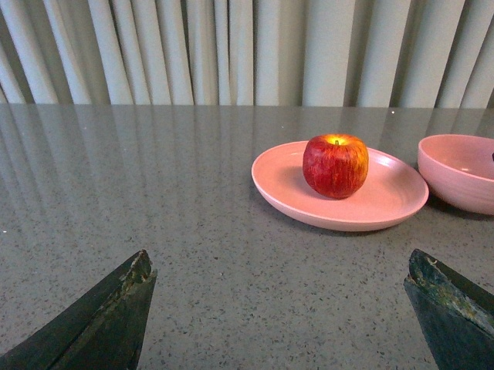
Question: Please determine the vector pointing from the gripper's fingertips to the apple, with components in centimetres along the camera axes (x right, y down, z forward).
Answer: (8.1, -4.6, 21.0)

